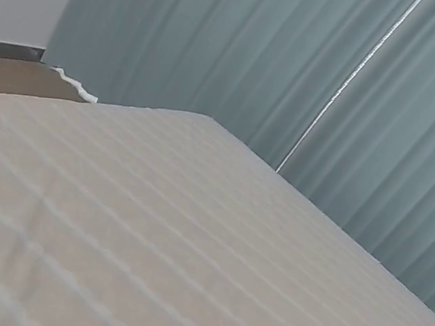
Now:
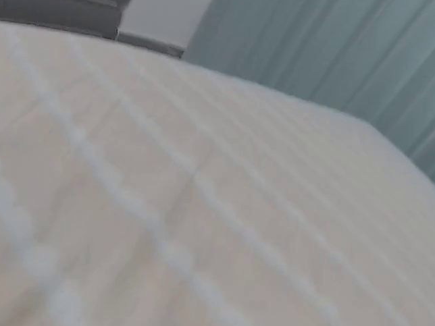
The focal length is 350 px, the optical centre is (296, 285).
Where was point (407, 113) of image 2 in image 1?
[249, 100]
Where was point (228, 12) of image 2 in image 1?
[84, 12]
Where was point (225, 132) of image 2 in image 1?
[65, 161]
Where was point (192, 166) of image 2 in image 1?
[42, 193]
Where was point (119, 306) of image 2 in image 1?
[11, 275]
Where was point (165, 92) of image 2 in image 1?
[22, 136]
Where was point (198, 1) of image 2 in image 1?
[56, 2]
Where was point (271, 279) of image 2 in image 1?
[91, 254]
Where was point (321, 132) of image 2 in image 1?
[150, 138]
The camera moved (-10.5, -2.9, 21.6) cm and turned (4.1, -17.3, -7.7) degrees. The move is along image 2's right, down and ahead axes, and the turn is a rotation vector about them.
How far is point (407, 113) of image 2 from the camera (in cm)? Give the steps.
In image 1: (249, 100)
Lens distortion: too large to triangulate
Estimated depth ≈ 131.4 cm
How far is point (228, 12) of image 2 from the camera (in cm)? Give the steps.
In image 1: (84, 12)
Lens distortion: too large to triangulate
Estimated depth ≈ 158.1 cm
